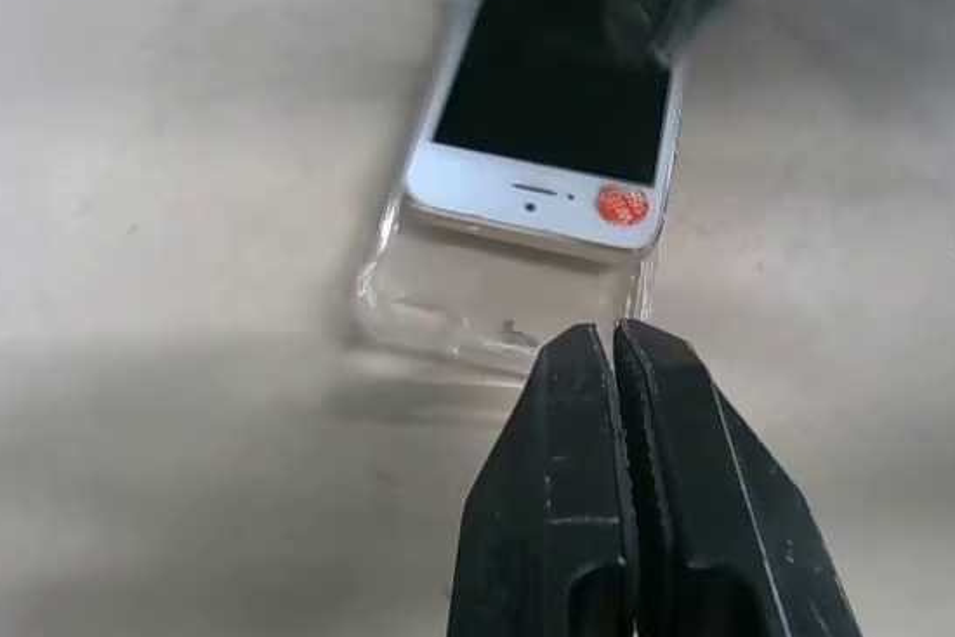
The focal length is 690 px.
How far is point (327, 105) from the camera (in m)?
0.168
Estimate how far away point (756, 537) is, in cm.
6.0
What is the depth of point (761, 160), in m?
0.172
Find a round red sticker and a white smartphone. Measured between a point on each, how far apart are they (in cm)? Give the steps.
Round red sticker: at (622, 207), depth ~ 15.1 cm
White smartphone: at (546, 134), depth ~ 15.7 cm
Gap in the image plane ~ 2.4 cm
Depth gap = 15.7 - 15.1 = 0.6 cm
Distance = sqrt(gap in the image plane**2 + depth gap**2) = sqrt(2.4**2 + 0.6**2) = 2.5 cm
